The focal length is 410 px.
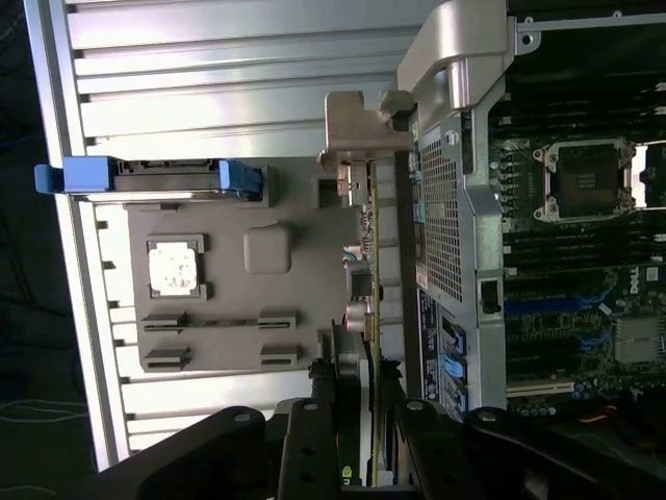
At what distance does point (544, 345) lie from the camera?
40.2cm

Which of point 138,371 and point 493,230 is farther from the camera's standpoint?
point 138,371

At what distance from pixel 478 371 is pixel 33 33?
0.481m

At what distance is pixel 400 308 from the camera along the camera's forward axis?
1.357 feet

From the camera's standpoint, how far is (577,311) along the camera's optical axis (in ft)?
1.306

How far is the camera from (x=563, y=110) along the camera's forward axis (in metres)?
0.373

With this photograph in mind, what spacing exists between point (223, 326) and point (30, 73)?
1.216 meters

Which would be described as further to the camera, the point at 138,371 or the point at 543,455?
the point at 138,371

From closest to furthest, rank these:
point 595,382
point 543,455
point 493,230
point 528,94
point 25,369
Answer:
point 543,455 < point 493,230 < point 528,94 < point 595,382 < point 25,369

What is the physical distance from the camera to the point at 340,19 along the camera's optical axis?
0.377 metres

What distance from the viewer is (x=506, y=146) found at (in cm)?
37.7

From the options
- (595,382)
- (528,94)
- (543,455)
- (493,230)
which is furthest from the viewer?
(595,382)

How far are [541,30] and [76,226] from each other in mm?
416

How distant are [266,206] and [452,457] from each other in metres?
0.294

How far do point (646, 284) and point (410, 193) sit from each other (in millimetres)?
252

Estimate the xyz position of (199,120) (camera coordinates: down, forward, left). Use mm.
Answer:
(-128, 388, 126)

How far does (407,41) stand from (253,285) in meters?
0.274

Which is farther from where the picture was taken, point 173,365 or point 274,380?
point 274,380

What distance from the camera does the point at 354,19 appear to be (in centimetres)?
37.7

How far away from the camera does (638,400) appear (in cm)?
40.4

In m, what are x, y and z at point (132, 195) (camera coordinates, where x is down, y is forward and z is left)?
(-0.036, 0.247, 0.121)

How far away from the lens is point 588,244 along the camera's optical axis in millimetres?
389

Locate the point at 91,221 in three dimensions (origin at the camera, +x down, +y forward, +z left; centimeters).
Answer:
(-3.3, 39.7, 23.5)
